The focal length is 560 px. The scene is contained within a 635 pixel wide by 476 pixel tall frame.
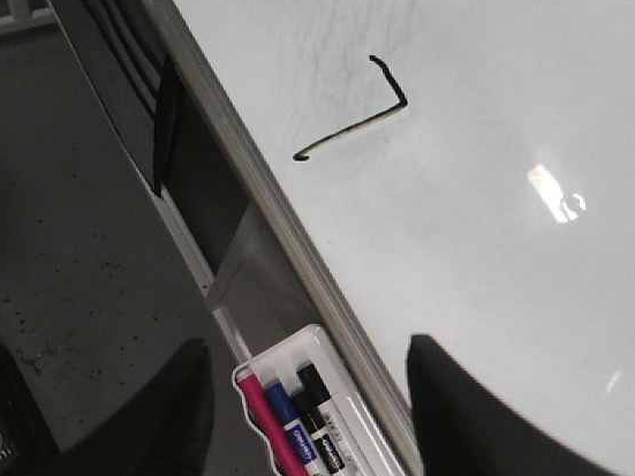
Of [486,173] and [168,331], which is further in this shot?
[168,331]

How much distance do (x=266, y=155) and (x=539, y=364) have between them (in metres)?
0.187

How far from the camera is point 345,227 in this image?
318 millimetres

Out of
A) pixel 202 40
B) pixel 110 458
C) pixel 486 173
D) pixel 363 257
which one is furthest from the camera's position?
pixel 202 40

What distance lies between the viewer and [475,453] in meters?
0.079

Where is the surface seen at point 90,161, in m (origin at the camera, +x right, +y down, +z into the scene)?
(-0.468, -0.157, 1.164)

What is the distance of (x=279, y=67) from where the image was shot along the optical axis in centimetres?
32.6

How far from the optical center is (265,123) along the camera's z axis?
0.335 metres

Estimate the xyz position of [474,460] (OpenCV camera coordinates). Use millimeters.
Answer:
(22, 31, 79)

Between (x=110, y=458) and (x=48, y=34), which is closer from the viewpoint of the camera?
(x=110, y=458)

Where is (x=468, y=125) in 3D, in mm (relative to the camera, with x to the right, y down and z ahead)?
(75, -56, 282)

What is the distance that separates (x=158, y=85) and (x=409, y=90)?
1.000 ft

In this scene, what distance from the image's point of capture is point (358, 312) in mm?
319

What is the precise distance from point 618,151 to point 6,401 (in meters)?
0.910

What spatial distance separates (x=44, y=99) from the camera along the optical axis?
1.180m

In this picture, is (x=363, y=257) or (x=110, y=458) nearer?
(x=110, y=458)

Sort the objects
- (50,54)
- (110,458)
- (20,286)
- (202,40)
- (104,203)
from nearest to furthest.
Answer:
(110,458) → (202,40) → (20,286) → (104,203) → (50,54)

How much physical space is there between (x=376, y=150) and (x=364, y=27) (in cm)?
6.6

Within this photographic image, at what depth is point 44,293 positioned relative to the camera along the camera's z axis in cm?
104.8

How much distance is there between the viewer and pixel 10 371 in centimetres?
94.8

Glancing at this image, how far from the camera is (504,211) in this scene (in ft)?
0.912

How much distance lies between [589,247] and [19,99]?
47.44 inches

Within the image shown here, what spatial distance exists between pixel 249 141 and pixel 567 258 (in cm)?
18.7
